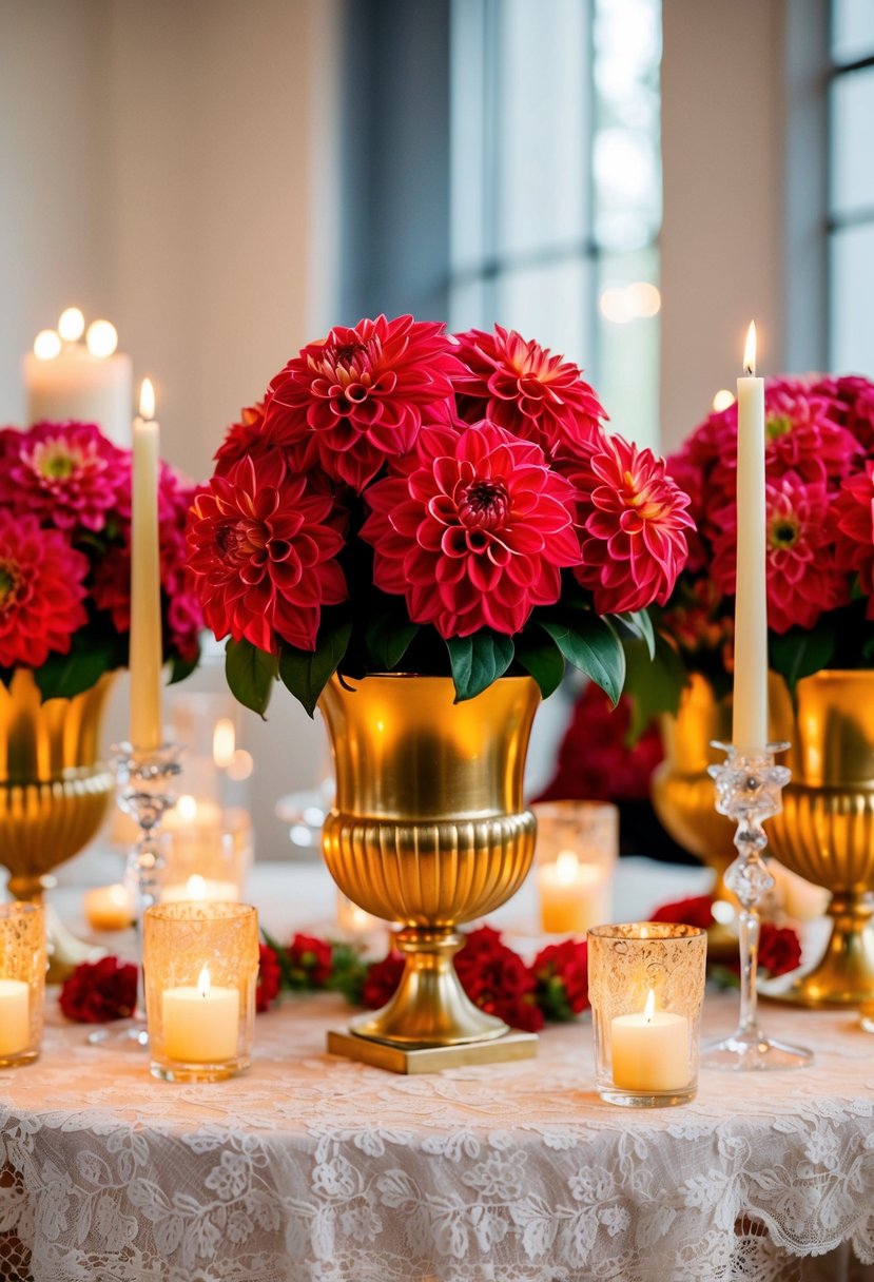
Tell me the distance from the viewpoint to the vase pedestal foot at (431, 1052). Answer in a sentence. -> The distance from the camera to the vase pedestal foot at (431, 1052) is 5.2 ft.
i need the depth for the flower arrangement at (431, 520)
Use a full sentence. -> The camera's distance to the flower arrangement at (431, 520) comes out to 5.0 ft.
Tell me the distance from the viewpoint to the gold urn vase at (427, 843). Answer in a sentence. -> Looking through the camera, the gold urn vase at (427, 843) is about 5.2 ft away.
How far off is the crystal candlestick holder at (750, 885) from whoever took this picture? Answer in a sentence. -> Relative to the camera, the crystal candlestick holder at (750, 885) sits at a depth of 5.3 ft.
How far off is the crystal candlestick holder at (750, 885) from the vase pedestal foot at (431, 1052)? Answer in a sentence. -> Between the vase pedestal foot at (431, 1052) and the crystal candlestick holder at (750, 885), the distance is 0.8 ft.
What's the range from the camera to the white candle at (751, 565)? Answer in a sentence. -> In camera coordinates, the white candle at (751, 565) has a depth of 5.2 ft.
Tell me the distance from the camera to the surface at (802, 770). Tell me briefly. -> The scene depth at the surface at (802, 770) is 5.9 ft.
